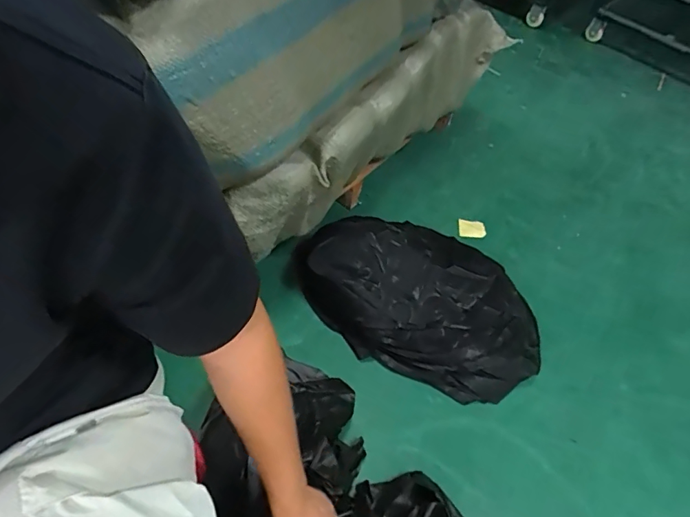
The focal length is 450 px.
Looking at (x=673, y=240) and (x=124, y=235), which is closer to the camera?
(x=124, y=235)

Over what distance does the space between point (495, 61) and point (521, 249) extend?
87.5 centimetres

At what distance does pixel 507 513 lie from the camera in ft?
2.657

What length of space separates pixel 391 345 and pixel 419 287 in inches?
5.62

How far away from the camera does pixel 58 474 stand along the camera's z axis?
14.25 inches

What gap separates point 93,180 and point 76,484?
0.289 m

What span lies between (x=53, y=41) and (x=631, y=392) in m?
1.119

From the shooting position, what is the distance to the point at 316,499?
0.578 metres

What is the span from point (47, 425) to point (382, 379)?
0.646 meters

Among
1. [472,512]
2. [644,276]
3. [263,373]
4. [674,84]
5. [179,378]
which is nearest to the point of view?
[263,373]

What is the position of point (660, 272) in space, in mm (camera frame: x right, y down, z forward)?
(821, 37, 1139)

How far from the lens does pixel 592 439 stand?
2.946 feet

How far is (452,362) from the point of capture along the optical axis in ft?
2.960

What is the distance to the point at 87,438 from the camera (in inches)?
15.27

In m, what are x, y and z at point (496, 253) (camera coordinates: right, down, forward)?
(0.387, -0.013, 1.133)

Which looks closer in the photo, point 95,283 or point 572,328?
point 95,283

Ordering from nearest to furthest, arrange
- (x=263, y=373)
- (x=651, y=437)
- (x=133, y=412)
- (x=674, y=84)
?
(x=133, y=412)
(x=263, y=373)
(x=651, y=437)
(x=674, y=84)

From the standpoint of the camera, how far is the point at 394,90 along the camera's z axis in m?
0.981

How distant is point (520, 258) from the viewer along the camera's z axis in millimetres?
1106

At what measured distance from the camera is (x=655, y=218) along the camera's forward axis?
49.45 inches

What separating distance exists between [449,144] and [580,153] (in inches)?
17.20

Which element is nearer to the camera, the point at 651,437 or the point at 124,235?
the point at 124,235

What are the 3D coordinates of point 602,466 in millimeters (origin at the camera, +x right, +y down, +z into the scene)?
(512, 412, 871)
